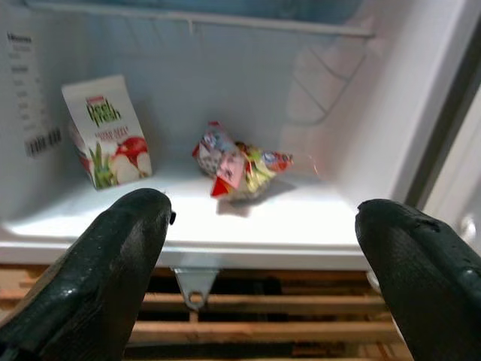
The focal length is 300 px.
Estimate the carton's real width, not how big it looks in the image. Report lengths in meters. about 0.072 m
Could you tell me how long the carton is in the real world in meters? about 0.118 m
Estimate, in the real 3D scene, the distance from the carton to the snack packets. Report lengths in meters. about 0.151 m
